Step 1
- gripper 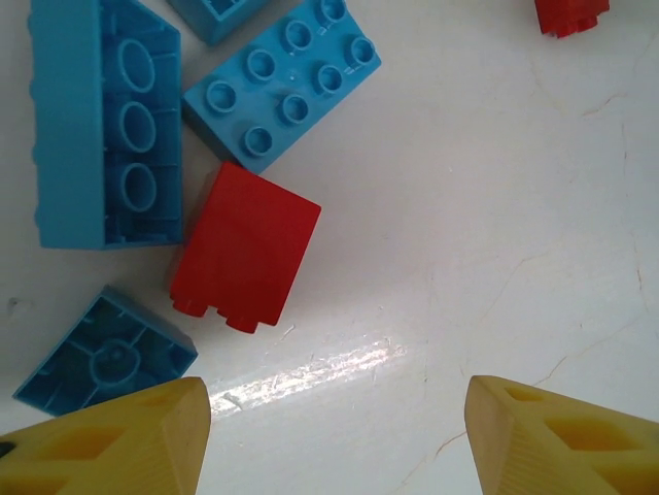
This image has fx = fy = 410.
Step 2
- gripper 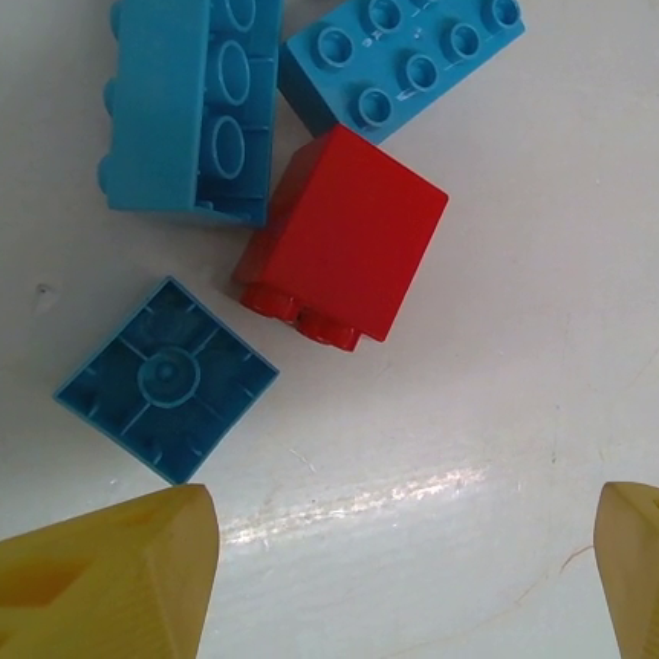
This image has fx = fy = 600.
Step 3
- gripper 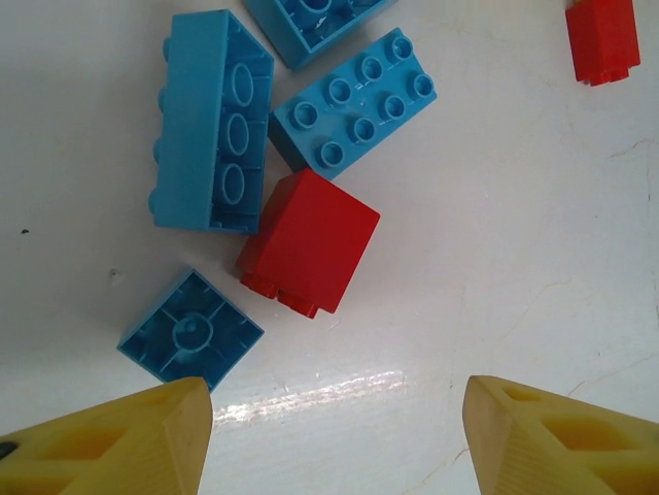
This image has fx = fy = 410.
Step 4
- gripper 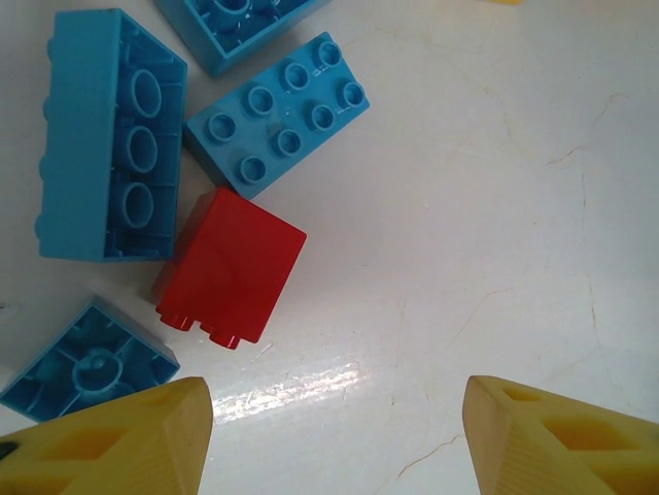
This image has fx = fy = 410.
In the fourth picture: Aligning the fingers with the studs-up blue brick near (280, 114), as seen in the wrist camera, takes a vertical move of 53 millimetres up.
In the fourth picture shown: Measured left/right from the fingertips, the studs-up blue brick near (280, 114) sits 19 millimetres to the left.
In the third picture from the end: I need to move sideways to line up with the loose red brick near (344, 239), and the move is 13 millimetres to the left.
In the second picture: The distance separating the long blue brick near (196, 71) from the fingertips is 87 millimetres.
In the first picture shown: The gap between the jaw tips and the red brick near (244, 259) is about 45 millimetres.
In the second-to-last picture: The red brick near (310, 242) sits 53 millimetres from the gripper's fingertips.
